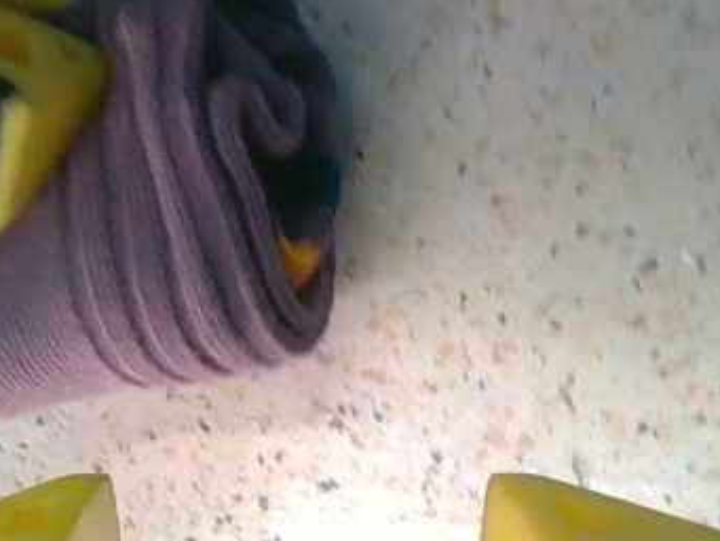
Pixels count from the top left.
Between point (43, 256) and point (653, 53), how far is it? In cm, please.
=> It comes to 11.4 cm.
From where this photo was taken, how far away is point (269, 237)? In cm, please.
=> Roughly 14.3 cm from the viewpoint.
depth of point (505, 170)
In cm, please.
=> Around 15.8 cm.
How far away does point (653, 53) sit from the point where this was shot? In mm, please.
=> The camera is 144 mm from point (653, 53).
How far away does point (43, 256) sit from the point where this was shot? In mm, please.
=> The camera is 149 mm from point (43, 256).
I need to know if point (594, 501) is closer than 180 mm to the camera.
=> yes
